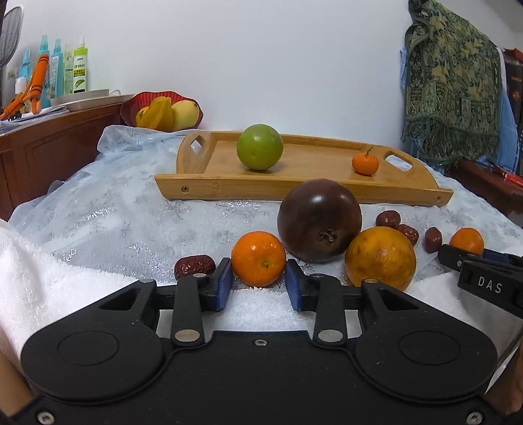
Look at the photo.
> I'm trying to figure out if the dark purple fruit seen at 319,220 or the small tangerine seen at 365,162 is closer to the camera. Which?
The dark purple fruit is the nearer one.
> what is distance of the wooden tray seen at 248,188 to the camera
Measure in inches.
The camera is 9.6 in from the wooden tray seen at 248,188.
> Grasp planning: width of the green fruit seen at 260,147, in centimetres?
Probably around 5.9 cm.
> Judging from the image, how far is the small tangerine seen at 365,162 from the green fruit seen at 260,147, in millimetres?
Somewhere around 155 mm.
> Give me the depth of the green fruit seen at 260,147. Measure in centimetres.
Depth: 28.5 cm.
